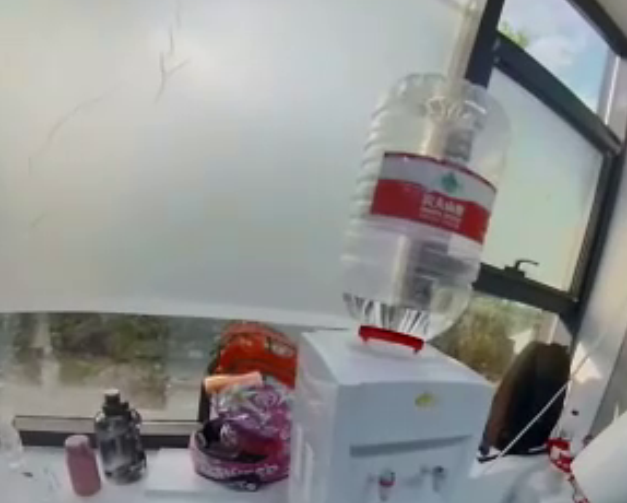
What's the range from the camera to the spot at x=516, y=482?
~858 mm.
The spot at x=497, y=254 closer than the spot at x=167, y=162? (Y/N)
N.
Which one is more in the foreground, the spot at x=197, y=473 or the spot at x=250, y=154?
The spot at x=197, y=473.
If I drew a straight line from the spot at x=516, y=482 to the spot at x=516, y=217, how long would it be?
~1076 mm.
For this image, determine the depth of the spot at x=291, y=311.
~1064 mm.
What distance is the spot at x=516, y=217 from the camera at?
~1181 mm.
